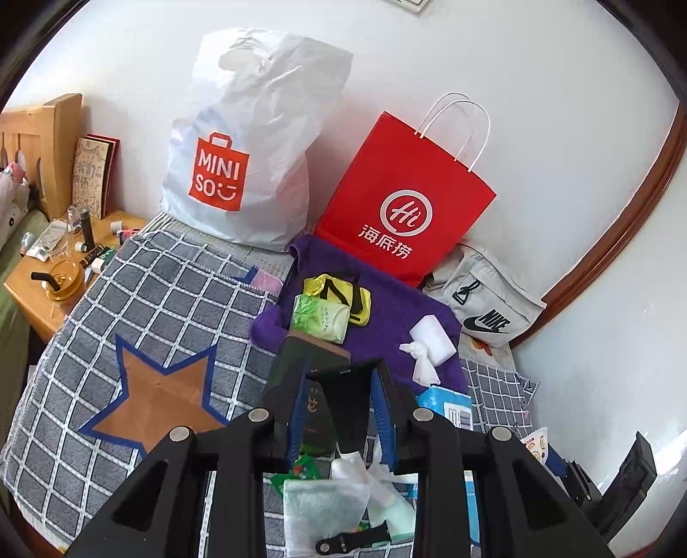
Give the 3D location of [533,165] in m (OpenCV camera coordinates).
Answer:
(0.416, -0.285, 0.399)

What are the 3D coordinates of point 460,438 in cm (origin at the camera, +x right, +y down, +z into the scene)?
(3.8, 4.4, 6.9)

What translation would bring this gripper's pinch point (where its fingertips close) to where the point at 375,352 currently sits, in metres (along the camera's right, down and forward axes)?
(0.054, 0.048, 0.266)

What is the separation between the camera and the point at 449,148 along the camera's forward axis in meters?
0.41

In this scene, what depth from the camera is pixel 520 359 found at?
0.71 m

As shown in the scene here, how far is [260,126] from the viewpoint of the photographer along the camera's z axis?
0.794 feet

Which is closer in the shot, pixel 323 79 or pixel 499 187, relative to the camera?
pixel 323 79

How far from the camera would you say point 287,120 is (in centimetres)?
24.6

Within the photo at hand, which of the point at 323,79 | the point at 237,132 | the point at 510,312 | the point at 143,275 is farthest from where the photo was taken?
the point at 510,312

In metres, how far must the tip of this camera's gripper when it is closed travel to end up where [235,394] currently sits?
0.19

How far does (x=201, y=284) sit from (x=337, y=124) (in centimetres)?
35.3

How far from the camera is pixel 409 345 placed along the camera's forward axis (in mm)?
426

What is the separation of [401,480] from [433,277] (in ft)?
1.26

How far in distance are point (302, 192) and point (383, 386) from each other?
34.5cm

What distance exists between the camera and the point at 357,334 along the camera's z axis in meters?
0.40

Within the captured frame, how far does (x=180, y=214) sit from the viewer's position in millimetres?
360

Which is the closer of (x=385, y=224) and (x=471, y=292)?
(x=385, y=224)

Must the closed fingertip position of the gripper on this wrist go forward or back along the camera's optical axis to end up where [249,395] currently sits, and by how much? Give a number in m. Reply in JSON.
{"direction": "forward", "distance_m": 0.140}

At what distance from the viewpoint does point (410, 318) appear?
1.593 feet

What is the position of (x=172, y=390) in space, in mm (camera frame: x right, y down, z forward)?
(-179, 99, 229)

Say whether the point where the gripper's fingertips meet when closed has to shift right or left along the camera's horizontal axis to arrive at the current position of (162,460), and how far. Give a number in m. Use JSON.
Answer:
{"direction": "left", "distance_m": 0.049}

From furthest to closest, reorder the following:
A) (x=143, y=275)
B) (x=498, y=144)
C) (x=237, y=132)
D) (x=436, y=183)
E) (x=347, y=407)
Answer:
(x=498, y=144)
(x=436, y=183)
(x=143, y=275)
(x=237, y=132)
(x=347, y=407)

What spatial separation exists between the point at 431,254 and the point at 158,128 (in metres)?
0.63

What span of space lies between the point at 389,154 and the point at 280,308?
0.867 ft

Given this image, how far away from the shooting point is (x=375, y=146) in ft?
1.08

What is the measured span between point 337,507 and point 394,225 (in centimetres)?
40.8
